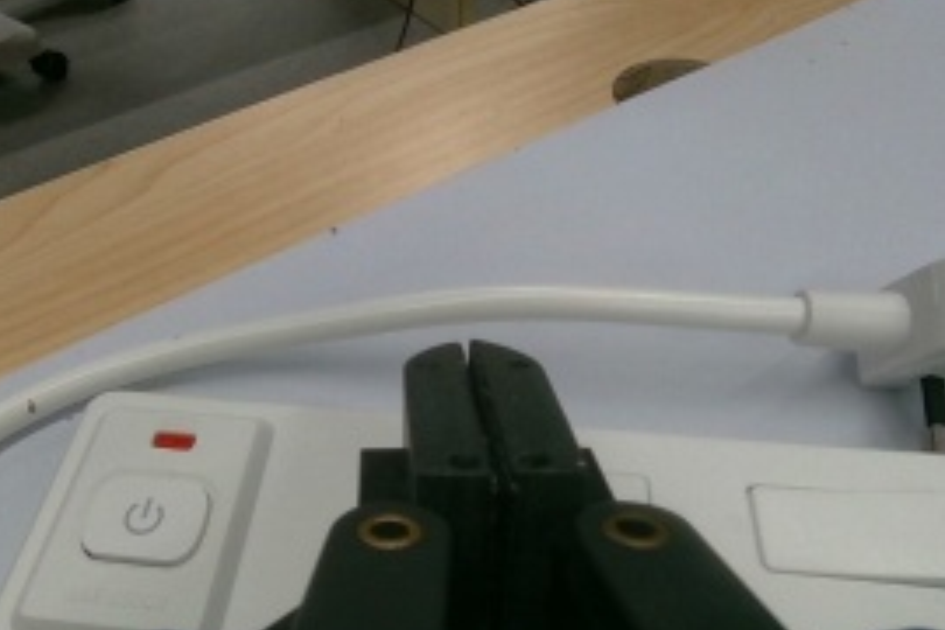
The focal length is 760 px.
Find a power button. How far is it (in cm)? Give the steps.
Pixel: (148, 509)
Endpoints: (87, 514), (206, 524)
Size in the image = √((206 - 87)² + (524 - 514)²) = 119 px
True size ≈ 1.8 cm
Depth = focal length · true size / size in the image = 760 · 1.8 / 119 = 11.5 cm
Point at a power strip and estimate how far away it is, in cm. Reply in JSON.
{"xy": [876, 540], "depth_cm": 10.5}
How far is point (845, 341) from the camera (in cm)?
13.6
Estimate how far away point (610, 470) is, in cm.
11.4
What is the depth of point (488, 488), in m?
0.08
